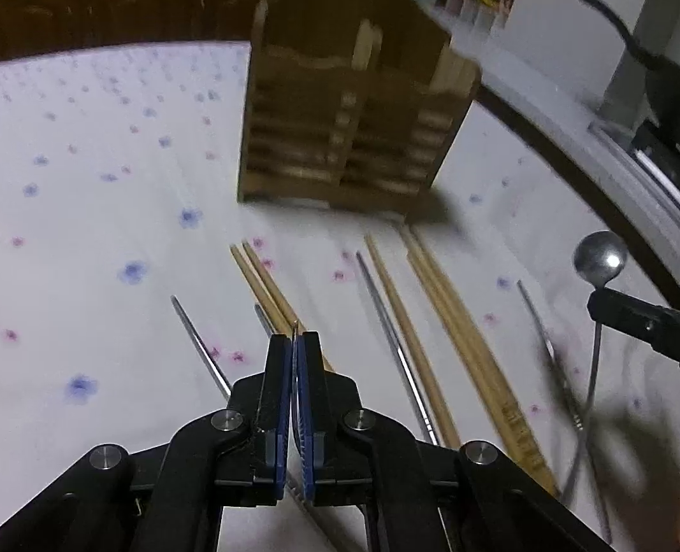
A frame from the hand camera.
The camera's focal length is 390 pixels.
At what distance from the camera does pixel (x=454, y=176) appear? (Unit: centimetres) 37.9 cm.
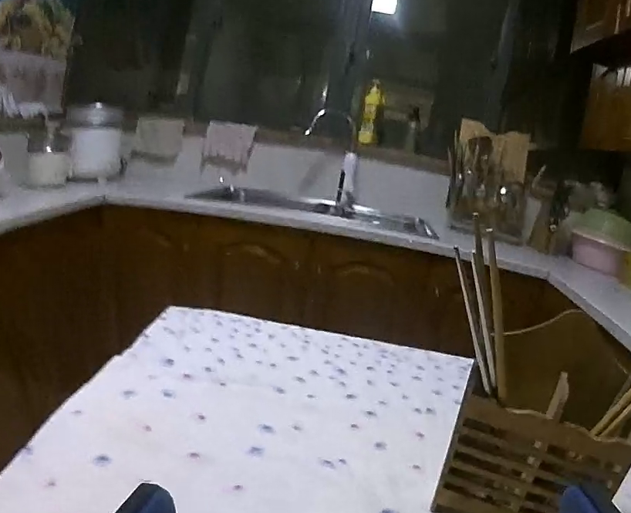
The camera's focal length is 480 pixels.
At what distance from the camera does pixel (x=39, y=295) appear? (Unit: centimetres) 116.2 cm.
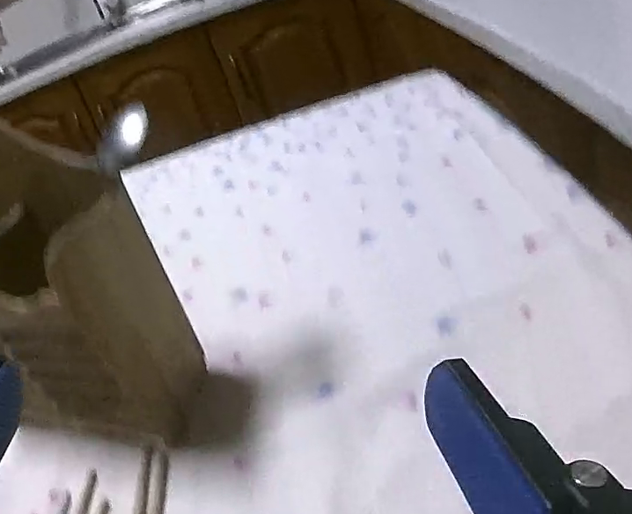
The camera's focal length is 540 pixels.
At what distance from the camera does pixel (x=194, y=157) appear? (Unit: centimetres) 57.4 cm.
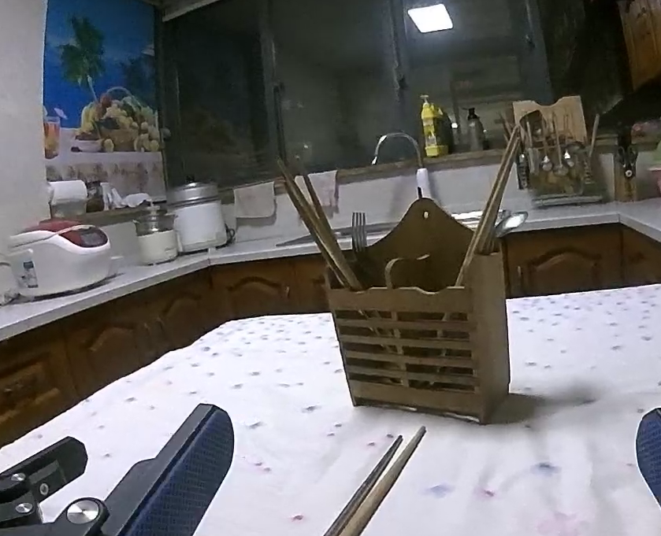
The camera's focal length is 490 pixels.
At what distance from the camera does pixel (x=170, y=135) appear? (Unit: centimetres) 255.3 cm.
